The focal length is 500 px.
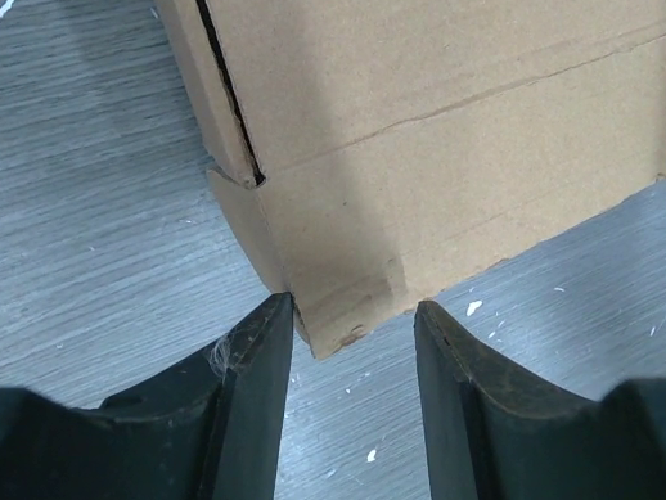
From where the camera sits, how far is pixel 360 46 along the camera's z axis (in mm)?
124

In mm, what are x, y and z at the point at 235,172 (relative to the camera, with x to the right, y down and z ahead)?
(-25, -20, 131)

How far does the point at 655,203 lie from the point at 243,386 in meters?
0.311

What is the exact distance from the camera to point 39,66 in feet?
0.522

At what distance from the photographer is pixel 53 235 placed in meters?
0.182

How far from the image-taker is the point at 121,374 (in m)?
0.214

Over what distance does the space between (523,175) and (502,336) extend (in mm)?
163

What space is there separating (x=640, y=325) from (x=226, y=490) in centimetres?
36.8

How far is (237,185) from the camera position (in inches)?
5.42

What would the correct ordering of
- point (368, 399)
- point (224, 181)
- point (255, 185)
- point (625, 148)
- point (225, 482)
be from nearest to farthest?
point (225, 482), point (255, 185), point (224, 181), point (625, 148), point (368, 399)

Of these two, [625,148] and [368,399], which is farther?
[368,399]

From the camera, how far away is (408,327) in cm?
26.6

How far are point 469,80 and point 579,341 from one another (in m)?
0.256

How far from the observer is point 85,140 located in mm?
173

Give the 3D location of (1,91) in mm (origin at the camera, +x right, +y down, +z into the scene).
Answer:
(-102, -49, 158)

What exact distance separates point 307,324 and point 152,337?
95 millimetres

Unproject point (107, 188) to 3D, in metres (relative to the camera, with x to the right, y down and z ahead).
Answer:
(-0.080, -0.022, 0.182)

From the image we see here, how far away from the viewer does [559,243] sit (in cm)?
28.5

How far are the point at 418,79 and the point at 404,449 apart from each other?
9.58 inches

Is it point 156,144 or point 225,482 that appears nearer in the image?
point 225,482

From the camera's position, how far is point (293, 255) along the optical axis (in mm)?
138

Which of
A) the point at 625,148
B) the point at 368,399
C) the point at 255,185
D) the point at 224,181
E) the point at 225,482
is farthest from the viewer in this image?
the point at 368,399

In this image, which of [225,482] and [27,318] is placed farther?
[27,318]
